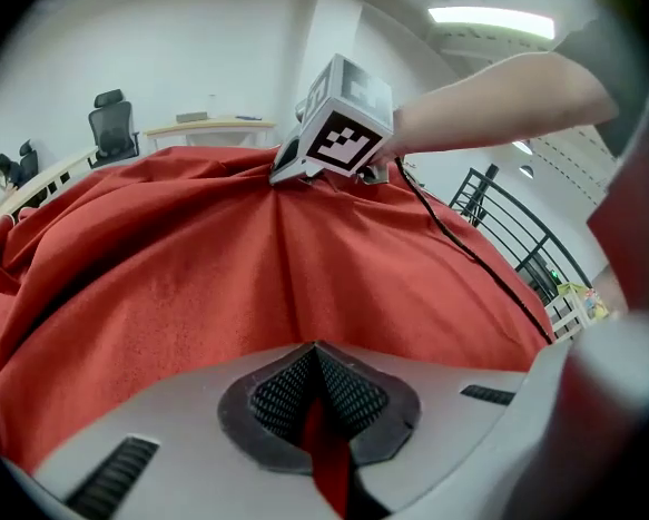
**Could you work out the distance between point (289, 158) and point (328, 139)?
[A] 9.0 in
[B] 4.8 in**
B

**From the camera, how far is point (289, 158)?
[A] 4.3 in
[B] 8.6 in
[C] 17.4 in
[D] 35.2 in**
B

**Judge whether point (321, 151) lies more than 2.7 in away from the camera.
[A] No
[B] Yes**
B

